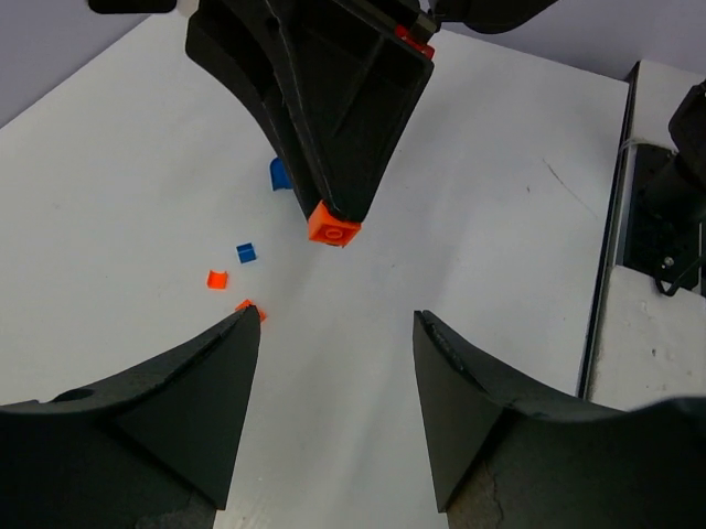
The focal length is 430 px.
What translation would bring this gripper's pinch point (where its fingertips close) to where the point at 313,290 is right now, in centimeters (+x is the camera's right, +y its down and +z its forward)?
(-3.1, 0.5, 27.1)

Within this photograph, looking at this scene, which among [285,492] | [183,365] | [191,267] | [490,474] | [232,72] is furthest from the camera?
[191,267]

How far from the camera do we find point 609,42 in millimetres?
625

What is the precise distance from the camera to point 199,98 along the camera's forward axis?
55.8 centimetres

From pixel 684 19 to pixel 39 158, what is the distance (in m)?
0.84

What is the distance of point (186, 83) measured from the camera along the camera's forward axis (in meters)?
0.57

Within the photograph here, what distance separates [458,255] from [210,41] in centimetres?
32.6

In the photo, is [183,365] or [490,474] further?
[183,365]

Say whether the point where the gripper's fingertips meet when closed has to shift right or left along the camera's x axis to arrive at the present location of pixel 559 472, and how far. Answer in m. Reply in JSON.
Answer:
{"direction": "right", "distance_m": 0.031}

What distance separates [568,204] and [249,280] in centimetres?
36.5

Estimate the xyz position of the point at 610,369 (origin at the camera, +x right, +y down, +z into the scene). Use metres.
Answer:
(0.234, 0.093, 0.386)

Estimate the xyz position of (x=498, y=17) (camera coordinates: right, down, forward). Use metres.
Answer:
(0.080, -0.137, 0.235)

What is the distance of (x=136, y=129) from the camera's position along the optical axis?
1.721 ft

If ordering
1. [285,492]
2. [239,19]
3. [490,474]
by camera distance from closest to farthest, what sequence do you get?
[490,474] → [239,19] → [285,492]

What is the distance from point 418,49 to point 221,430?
162 mm

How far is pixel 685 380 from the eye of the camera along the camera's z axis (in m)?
0.38

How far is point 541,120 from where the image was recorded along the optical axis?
1.850 feet

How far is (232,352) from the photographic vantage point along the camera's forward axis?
0.386ft

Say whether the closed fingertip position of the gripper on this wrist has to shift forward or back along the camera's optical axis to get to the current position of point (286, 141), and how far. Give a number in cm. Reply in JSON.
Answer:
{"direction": "forward", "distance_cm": 2.7}

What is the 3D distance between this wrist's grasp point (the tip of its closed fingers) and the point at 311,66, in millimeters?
99

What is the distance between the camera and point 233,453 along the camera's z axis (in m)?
0.12

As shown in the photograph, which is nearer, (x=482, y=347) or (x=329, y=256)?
(x=482, y=347)

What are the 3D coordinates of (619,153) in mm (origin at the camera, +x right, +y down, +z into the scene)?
(339, -144, 541)

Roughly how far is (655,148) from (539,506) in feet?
2.01

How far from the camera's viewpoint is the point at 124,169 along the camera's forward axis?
491 mm

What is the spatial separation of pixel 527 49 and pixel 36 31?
676mm

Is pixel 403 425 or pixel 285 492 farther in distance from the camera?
pixel 403 425
